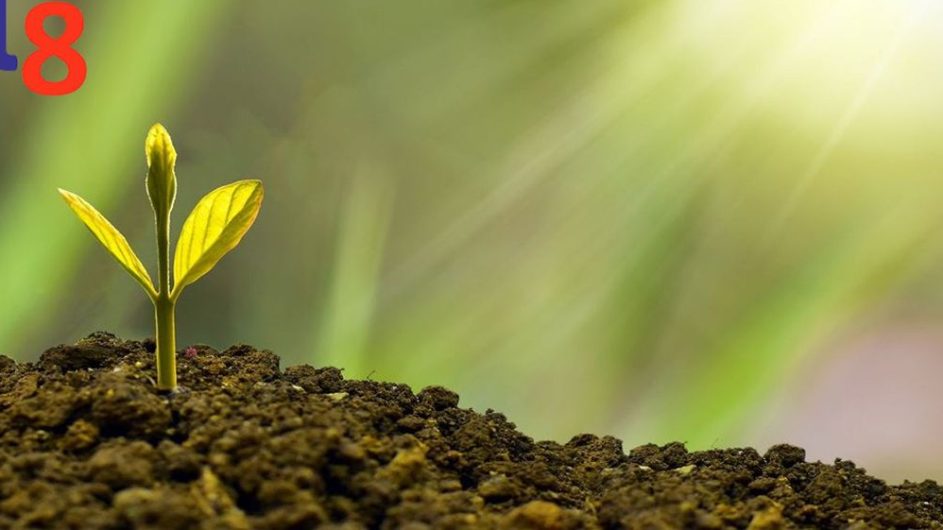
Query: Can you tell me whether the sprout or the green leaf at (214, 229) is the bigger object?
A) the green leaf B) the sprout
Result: B
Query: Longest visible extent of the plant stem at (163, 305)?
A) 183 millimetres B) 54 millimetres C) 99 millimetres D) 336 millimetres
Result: B
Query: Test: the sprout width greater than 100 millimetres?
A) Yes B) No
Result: B
